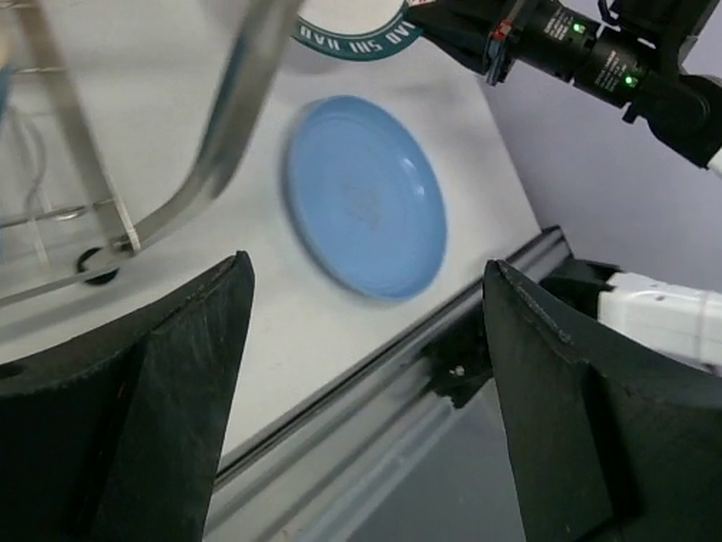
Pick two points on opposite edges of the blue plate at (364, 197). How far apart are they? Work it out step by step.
Actual size ~ 19.9 cm
Edges: (317, 103), (413, 295)
Apparent size = sqrt((413 - 317)**2 + (295 - 103)**2) = 215 px
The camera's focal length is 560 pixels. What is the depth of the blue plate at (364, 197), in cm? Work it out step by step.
Depth = focal length * actual size / apparent size = 560 * 19.9 / 215 = 51.8 cm
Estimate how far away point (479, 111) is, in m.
0.780
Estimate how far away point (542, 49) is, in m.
0.467
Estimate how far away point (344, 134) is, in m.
0.542
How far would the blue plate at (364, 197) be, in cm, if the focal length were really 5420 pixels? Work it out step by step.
Depth = focal length * actual size / apparent size = 5420 * 19.9 / 215 = 501.7 cm
